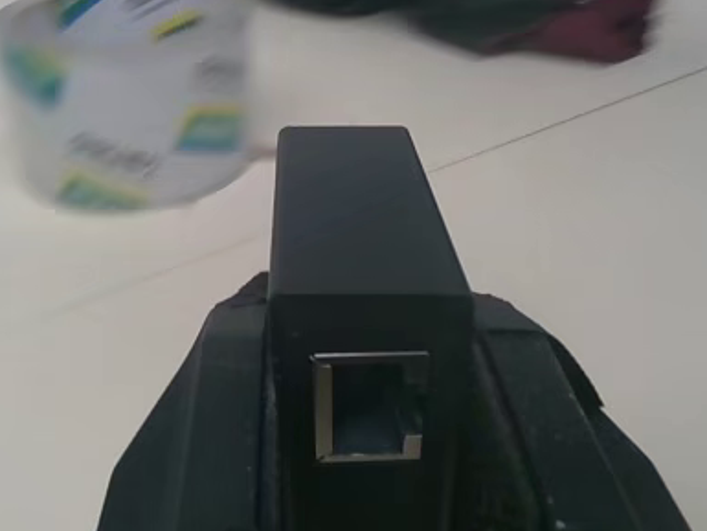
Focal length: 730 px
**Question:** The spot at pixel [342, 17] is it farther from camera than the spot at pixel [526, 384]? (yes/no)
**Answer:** Yes.

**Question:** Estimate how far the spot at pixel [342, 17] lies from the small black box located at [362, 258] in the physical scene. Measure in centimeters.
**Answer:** 44 centimetres.

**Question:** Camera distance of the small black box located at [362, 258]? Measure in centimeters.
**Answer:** 8 centimetres.

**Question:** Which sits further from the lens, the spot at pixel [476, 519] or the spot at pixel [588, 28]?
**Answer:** The spot at pixel [588, 28].

